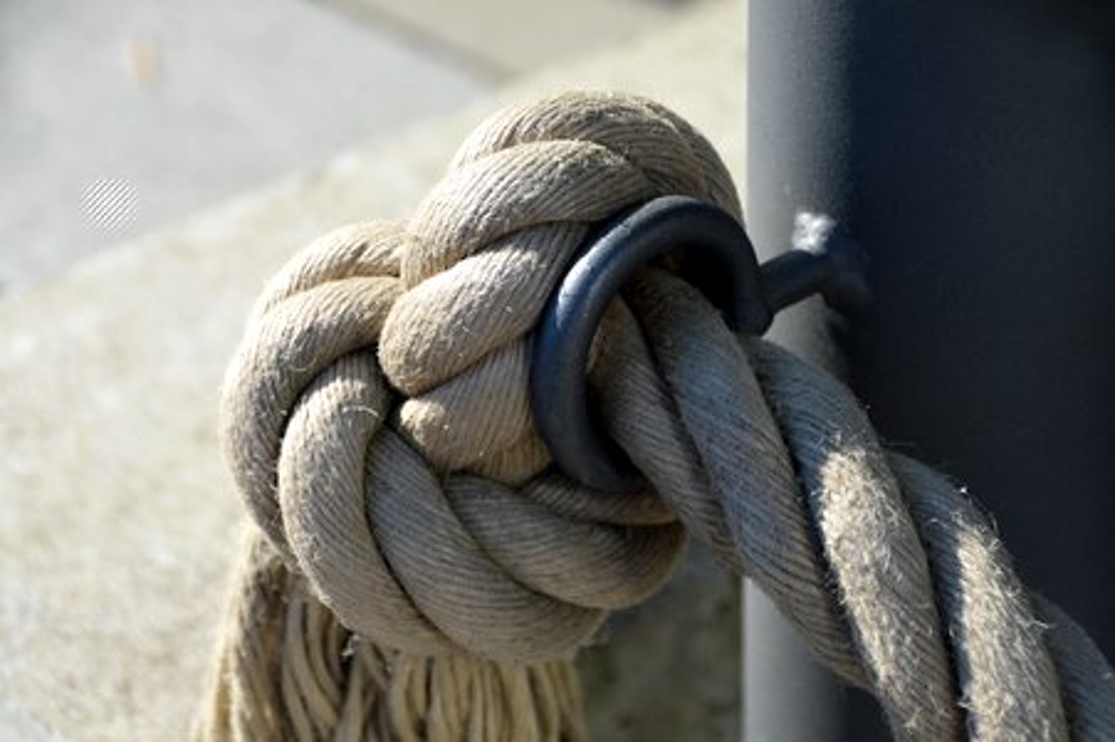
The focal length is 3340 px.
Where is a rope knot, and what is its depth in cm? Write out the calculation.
Position in the image: (451, 401)
Edges: (381, 639), (550, 100)
Apparent size = √((550 − 381)² + (639 − 100)²) = 565 px
True size ≈ 13.5 cm
Distance from the camera = focal length × true size ÷ apparent size = 3340 × 13.5 ÷ 565 = 79.8 cm
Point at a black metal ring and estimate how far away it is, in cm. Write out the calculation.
Position in the image: (592, 302)
Edges: (547, 443), (713, 206)
Apparent size = √((713 − 547)² + (443 − 206)²) = 289 px
True size ≈ 6.8 cm
Distance from the camera = focal length × true size ÷ apparent size = 3340 × 6.8 ÷ 289 = 78.6 cm
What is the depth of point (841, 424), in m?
0.781
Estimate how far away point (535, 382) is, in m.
0.783
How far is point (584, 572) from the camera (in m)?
0.806
